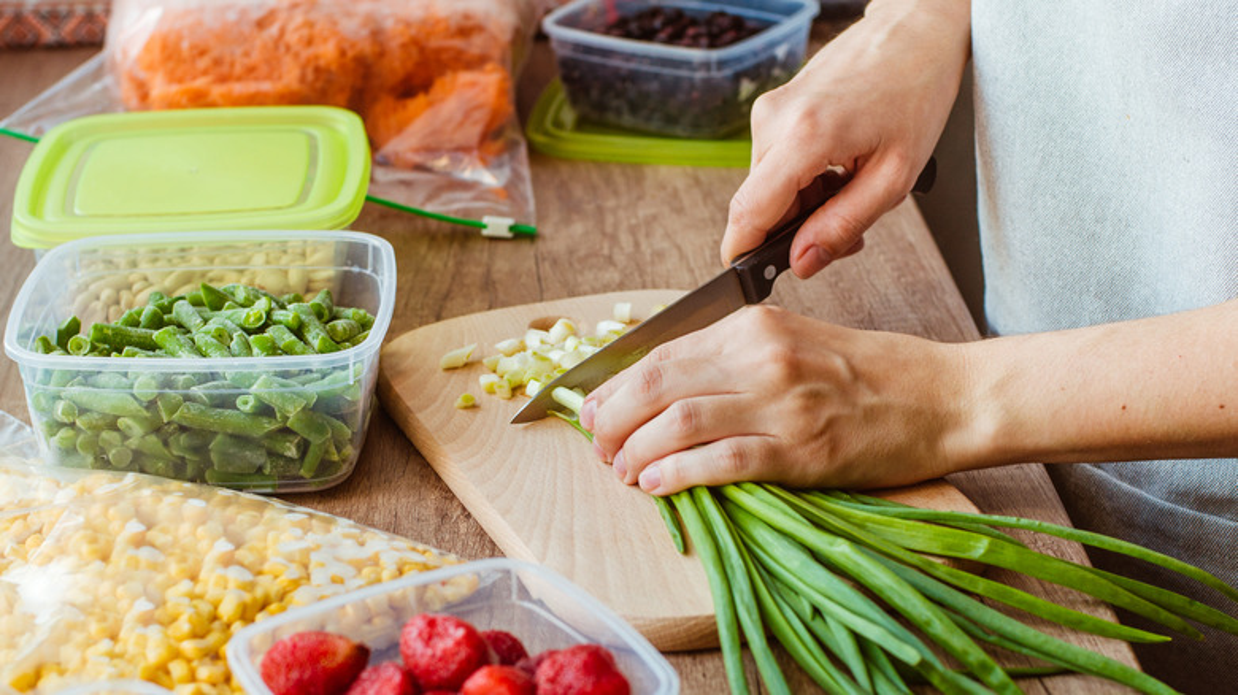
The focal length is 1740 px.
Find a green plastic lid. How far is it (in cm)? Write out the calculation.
Position in the image: (194, 173)
Endpoints: (19, 189), (369, 157)
Span in pixels = sqrt((369 - 19)**2 + (189 - 157)**2) = 351 px
Physical span ~ 15.6 cm
Distance = focal length * physical span / span in pixels = 1740 * 15.6 / 351 = 77.3 cm
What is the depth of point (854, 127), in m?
0.679
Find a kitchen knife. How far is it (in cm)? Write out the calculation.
Position in the image: (699, 303)
Endpoints: (511, 421), (930, 157)
Span in pixels = sqrt((930 - 511)**2 + (421 - 157)**2) = 495 px
Physical span ~ 19.0 cm
Distance = focal length * physical span / span in pixels = 1740 * 19.0 / 495 = 66.8 cm
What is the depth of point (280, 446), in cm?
62.4
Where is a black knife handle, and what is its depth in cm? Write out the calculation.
Position in the image: (784, 235)
Endpoints: (740, 276), (934, 157)
Span in pixels = sqrt((934 - 740)**2 + (276 - 157)**2) = 228 px
Physical span ~ 8.9 cm
Distance = focal length * physical span / span in pixels = 1740 * 8.9 / 228 = 67.9 cm
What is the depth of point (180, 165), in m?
0.782
